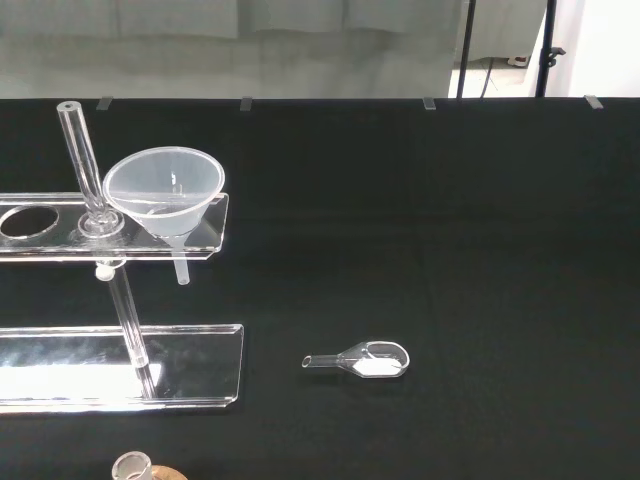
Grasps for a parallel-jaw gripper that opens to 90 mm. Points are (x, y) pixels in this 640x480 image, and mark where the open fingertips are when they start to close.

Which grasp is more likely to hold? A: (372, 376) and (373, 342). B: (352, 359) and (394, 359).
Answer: A

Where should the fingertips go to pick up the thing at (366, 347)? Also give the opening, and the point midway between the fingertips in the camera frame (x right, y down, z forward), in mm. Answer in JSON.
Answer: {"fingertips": [[369, 338], [381, 380]], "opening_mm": 53, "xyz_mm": [53, 119, 618]}

